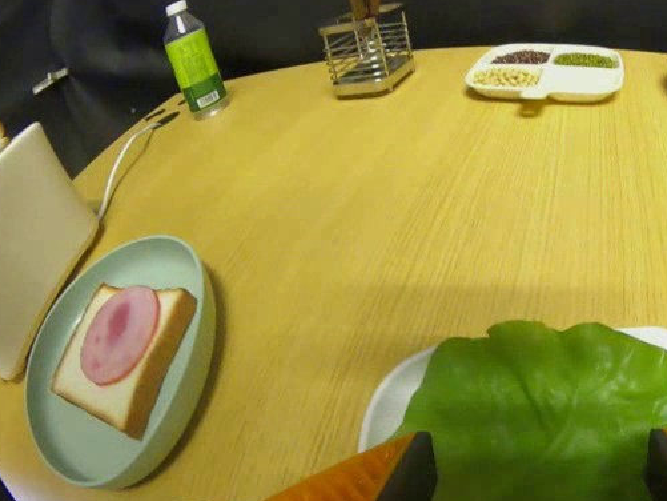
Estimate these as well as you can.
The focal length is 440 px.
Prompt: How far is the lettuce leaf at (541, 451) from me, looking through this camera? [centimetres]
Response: 11.8 cm

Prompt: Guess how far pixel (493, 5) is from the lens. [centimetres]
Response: 53.4 cm

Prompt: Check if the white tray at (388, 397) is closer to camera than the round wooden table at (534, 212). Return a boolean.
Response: true

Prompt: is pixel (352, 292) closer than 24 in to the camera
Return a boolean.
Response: true

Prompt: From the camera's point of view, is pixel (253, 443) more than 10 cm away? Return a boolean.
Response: true

